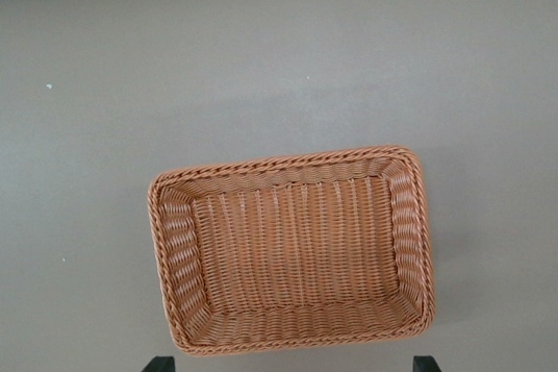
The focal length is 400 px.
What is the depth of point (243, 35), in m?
0.534
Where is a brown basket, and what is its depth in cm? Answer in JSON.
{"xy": [283, 252], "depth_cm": 56.3}
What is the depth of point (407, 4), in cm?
52.3
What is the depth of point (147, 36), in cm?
53.8
